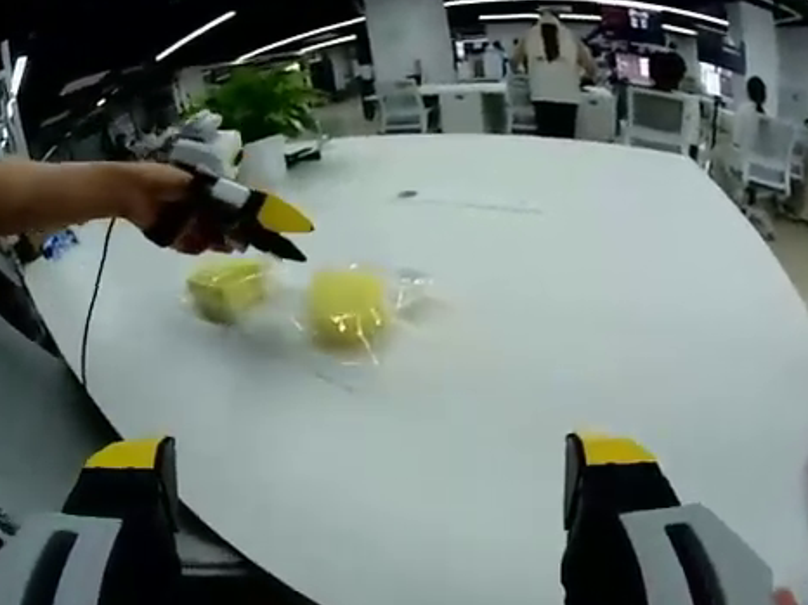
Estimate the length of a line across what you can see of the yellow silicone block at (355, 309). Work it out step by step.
Real span ≈ 7.8 cm
Endpoints: (307, 309), (389, 309)
Apparent span = 389 - 307 = 82 px
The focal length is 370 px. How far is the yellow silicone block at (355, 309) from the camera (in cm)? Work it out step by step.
Depth = focal length · real span / apparent span = 370 · 7.8 / 82 = 35.2 cm
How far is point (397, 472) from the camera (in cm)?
22.6
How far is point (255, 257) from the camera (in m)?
0.56
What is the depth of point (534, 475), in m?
0.20
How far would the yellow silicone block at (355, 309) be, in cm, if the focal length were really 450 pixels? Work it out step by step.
Depth = focal length · real span / apparent span = 450 · 7.8 / 82 = 42.8 cm
